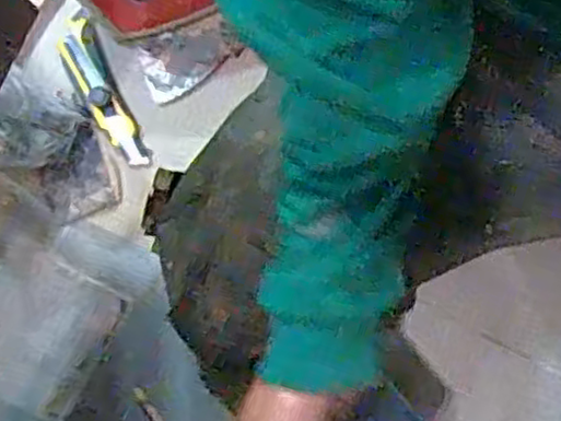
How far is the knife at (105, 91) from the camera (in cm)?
76.1
